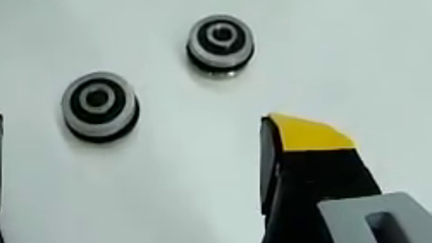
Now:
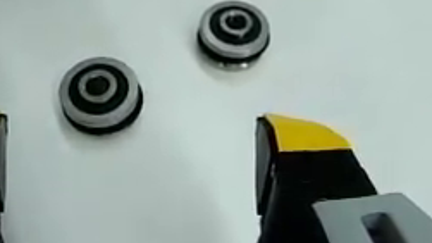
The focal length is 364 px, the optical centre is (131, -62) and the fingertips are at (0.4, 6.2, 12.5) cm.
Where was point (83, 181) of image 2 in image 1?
[84, 188]
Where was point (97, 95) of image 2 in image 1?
[96, 107]
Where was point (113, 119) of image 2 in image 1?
[112, 128]
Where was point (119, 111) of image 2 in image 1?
[117, 120]
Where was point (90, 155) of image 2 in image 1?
[91, 163]
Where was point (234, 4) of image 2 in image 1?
[220, 18]
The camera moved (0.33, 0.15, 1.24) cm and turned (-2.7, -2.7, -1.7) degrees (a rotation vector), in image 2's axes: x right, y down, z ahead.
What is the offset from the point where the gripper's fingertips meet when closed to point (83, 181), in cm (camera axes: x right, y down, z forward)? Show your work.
In image 1: (84, 188)
Lens distortion: too large to triangulate
Depth by eye ≈ 14.8 cm
Right of the camera ≈ -2.3 cm
Down from the camera ≈ 11.8 cm
From the fingertips = (right, down, depth) - fingertips = (-2.3, 11.8, 14.8) - (0.4, 6.2, 12.5) = (-2.7, 5.6, 2.3) cm
Between the fingers? no
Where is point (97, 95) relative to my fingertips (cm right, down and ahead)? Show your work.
In image 1: (96, 107)
Lens distortion: too large to triangulate
Depth by eye ≈ 17.0 cm
Right of the camera ≈ -1.7 cm
Down from the camera ≈ 7.9 cm
From the fingertips = (right, down, depth) - fingertips = (-1.7, 7.9, 17.0) - (0.4, 6.2, 12.5) = (-2.1, 1.7, 4.5) cm
Between the fingers? no
